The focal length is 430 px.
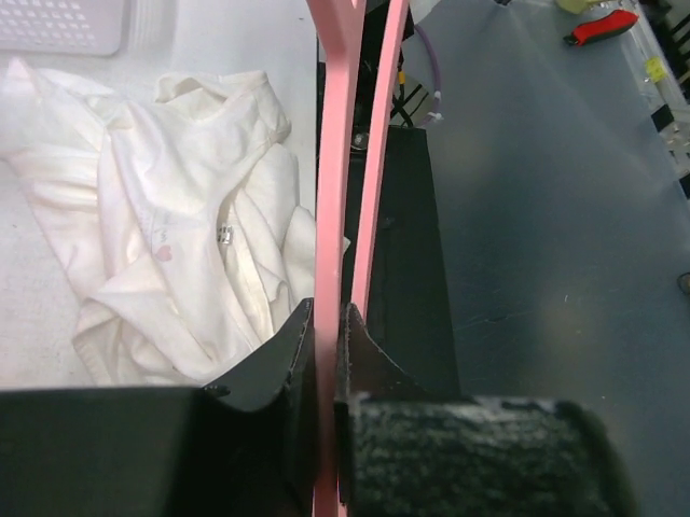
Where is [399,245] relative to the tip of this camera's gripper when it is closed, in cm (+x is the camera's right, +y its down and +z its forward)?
(6.4, -3.6, 29.3)

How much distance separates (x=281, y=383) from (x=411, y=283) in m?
0.358

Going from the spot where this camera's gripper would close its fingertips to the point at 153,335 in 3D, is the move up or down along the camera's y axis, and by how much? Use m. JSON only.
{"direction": "down", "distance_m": 0.029}

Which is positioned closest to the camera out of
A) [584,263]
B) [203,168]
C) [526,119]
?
[203,168]

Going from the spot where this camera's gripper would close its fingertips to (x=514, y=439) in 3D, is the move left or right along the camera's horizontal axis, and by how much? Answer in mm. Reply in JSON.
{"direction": "right", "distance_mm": 18}

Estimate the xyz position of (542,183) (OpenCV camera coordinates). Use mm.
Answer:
(249, -99, 525)

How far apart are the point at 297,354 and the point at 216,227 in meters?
0.234

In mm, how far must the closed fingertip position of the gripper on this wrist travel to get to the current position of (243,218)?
229

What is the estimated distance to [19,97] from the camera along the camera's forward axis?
410mm

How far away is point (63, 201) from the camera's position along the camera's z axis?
1.191 feet

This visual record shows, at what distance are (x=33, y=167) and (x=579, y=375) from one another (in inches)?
21.78

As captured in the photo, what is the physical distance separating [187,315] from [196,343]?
20 millimetres

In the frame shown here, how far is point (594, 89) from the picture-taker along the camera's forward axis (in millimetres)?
628

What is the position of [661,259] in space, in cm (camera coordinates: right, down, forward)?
(39.0, -0.5, 51.3)

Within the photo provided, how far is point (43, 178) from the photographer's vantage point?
36.9cm

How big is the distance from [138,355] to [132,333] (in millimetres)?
16

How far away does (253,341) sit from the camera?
0.269 m

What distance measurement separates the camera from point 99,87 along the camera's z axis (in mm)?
444

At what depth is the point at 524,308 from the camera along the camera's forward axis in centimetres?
44.2

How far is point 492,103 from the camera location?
56.7cm

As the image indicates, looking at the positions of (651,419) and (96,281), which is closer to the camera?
(96,281)

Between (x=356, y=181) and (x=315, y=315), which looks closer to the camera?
(x=315, y=315)

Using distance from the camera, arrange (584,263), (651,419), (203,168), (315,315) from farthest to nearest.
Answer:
(584,263)
(651,419)
(203,168)
(315,315)

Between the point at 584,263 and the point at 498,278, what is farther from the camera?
the point at 584,263

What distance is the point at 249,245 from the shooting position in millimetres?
343

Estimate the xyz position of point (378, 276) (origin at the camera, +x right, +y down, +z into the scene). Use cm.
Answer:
(3.6, 1.3, 42.2)
